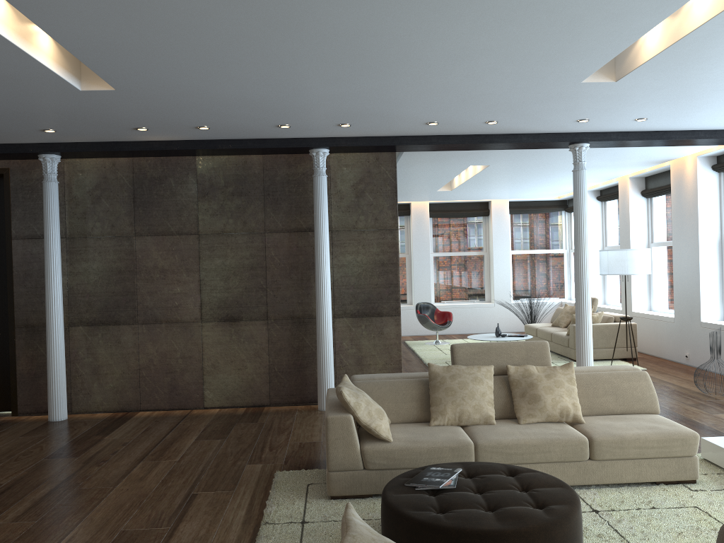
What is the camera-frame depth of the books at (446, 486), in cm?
353.4
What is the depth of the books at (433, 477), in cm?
354.8
